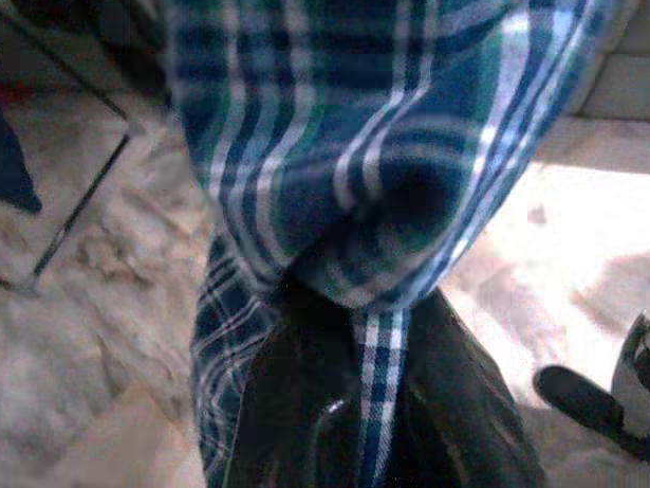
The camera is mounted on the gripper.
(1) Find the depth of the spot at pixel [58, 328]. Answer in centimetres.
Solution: 96.5 centimeters.
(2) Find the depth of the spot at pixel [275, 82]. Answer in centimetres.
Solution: 7.6 centimeters.
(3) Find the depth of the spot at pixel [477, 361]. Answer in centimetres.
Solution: 6.2 centimeters.
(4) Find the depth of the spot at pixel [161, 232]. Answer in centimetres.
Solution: 102.8 centimeters.
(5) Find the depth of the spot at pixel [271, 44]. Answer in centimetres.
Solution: 7.3 centimeters.
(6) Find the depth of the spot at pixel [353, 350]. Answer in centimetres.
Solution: 6.2 centimeters.
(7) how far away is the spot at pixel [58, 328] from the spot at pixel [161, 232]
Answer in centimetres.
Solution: 30.7 centimeters.
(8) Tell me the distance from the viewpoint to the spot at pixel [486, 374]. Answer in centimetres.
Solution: 6.1 centimeters.
